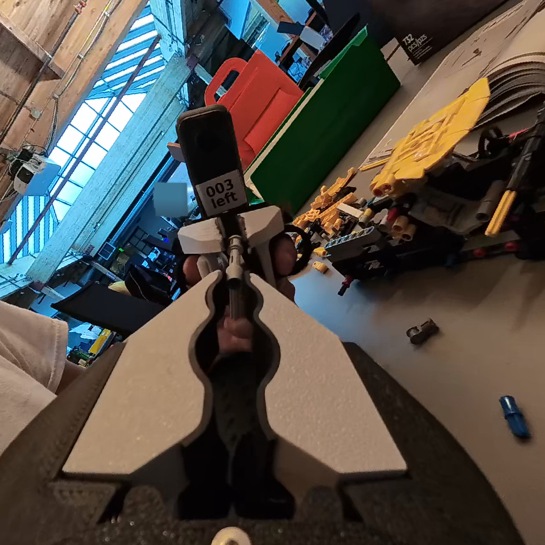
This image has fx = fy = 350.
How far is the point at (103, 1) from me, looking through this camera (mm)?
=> approximately 4432 mm
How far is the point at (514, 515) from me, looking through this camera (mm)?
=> approximately 116 mm
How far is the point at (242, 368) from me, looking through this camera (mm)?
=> approximately 315 mm
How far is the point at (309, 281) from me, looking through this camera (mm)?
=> approximately 382 mm
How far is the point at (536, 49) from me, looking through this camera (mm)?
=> approximately 252 mm
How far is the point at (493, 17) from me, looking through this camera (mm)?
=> approximately 479 mm
